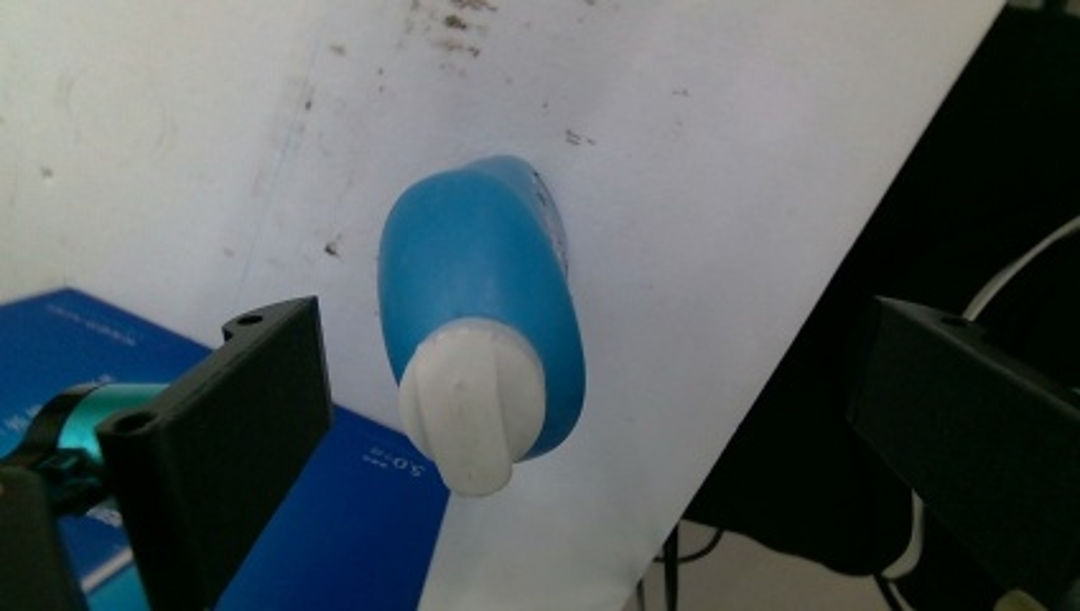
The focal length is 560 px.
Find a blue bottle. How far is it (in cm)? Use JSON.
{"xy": [482, 337], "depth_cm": 12.5}
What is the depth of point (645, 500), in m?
0.35
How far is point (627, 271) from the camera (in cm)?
30.9
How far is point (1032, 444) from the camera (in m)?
0.07
